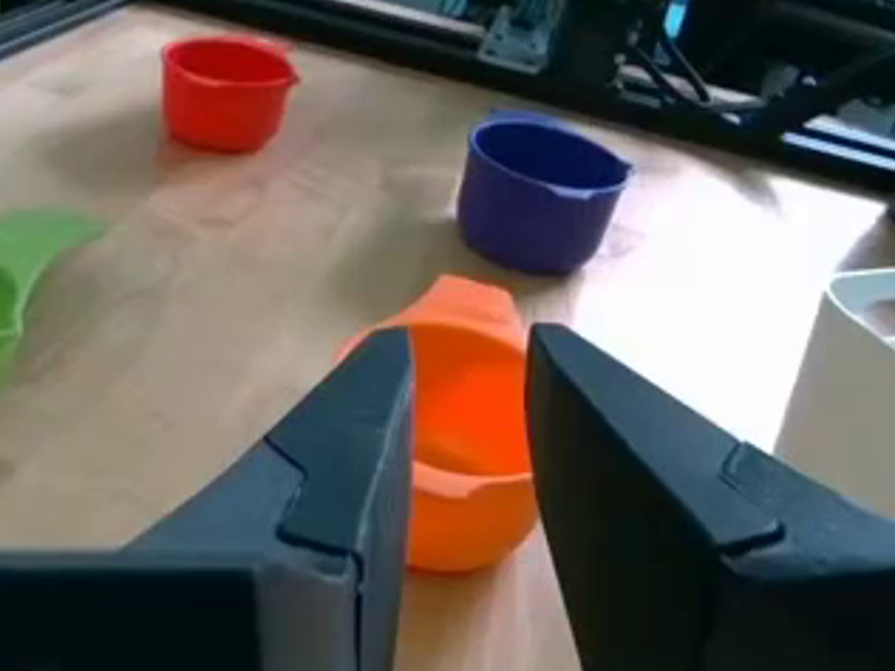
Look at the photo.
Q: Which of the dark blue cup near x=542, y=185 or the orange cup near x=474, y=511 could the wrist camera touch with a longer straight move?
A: the dark blue cup
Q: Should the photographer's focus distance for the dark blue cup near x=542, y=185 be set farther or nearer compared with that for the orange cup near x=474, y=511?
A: farther
